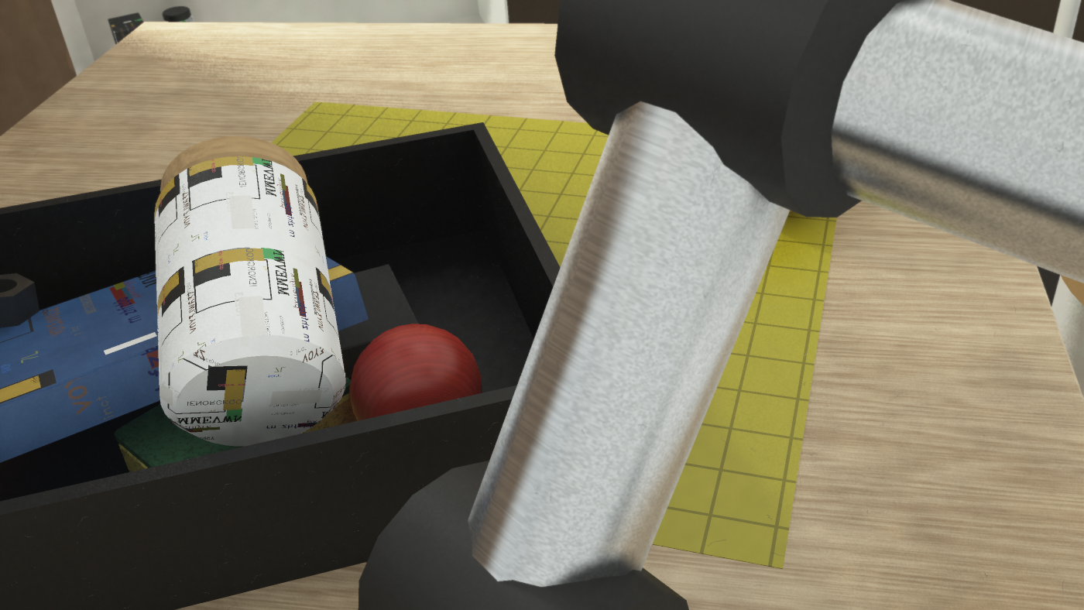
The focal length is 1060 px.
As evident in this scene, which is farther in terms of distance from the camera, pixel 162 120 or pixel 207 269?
pixel 162 120

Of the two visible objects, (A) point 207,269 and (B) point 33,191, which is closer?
(A) point 207,269

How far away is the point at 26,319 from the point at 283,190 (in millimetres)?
175

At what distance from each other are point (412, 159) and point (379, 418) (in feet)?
0.826

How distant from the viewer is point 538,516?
0.283 meters

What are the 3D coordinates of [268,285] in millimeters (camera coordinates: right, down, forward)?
(-116, -8, 447)

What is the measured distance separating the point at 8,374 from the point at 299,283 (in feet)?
0.467

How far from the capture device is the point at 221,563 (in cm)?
45.0

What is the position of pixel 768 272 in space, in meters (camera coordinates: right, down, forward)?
(0.136, -0.019, 0.635)

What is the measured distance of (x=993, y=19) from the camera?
248mm

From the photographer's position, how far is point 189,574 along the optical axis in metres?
0.448

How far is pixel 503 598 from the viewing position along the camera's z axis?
285 mm

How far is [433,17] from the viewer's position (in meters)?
2.467

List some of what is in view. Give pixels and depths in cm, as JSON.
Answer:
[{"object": "jar", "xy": [243, 296], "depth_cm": 44.0}]

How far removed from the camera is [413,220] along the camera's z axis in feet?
2.206

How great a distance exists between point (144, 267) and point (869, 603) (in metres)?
0.452

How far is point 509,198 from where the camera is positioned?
577 millimetres

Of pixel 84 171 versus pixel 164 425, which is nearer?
pixel 164 425
